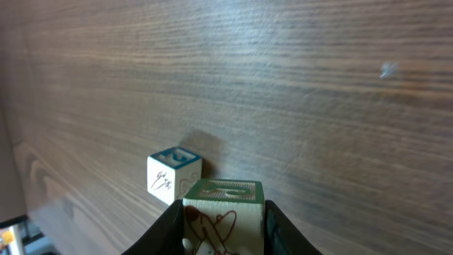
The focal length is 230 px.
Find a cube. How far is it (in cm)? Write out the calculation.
Pixel: (175, 163)
Edges: (147, 175), (200, 175)
Span in the image = 200 - 147 = 53 px
True span ≈ 3.9 cm
Distance = focal length × true span / span in the image = 230 × 3.9 / 53 = 16.9 cm
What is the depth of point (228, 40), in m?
0.143
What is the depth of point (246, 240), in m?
0.082
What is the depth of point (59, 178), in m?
0.388
